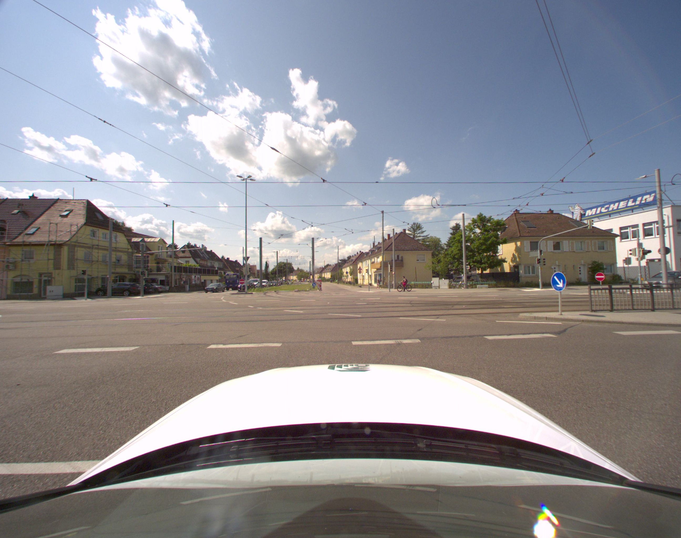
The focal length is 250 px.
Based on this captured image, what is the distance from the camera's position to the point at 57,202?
111 ft

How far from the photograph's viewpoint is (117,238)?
36.5 m

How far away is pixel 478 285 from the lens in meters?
29.7

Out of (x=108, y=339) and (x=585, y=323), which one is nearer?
(x=108, y=339)

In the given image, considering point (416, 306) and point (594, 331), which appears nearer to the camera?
point (594, 331)

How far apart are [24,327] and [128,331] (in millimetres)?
4875

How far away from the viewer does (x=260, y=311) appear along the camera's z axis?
38.2 feet

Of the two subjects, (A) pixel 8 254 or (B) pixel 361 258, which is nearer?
(A) pixel 8 254

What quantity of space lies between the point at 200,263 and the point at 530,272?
67.7m

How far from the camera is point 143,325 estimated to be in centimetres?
871

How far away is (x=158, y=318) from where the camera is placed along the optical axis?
10256 mm

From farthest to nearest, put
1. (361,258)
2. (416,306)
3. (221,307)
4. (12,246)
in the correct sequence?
(361,258) > (12,246) > (221,307) > (416,306)

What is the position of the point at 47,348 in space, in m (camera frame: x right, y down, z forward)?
(-6.38, 1.71, 5.47)

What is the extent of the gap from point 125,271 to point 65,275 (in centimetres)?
863

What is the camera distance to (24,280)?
28991 millimetres

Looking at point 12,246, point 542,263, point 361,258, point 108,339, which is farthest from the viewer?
point 361,258

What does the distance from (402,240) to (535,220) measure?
19869mm

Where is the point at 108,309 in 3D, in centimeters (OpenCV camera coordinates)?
(-1324, 228, 1422)

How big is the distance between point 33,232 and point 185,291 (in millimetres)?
17931

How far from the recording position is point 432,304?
41.9 ft

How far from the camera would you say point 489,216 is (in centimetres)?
3036

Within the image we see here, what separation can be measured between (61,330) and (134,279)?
38418 millimetres

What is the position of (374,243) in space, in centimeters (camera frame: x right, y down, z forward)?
(763, -620, 6733)
